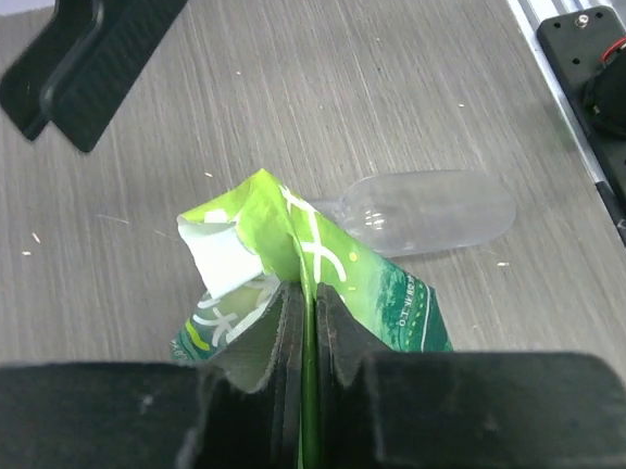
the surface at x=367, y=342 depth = 9.0 cm
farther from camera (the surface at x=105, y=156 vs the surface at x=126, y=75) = the surface at x=105, y=156
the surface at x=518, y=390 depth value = 3.3 cm
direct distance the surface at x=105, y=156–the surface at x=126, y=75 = 26.8 cm
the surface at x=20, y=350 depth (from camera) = 32.2 cm
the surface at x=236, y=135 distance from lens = 36.9 cm
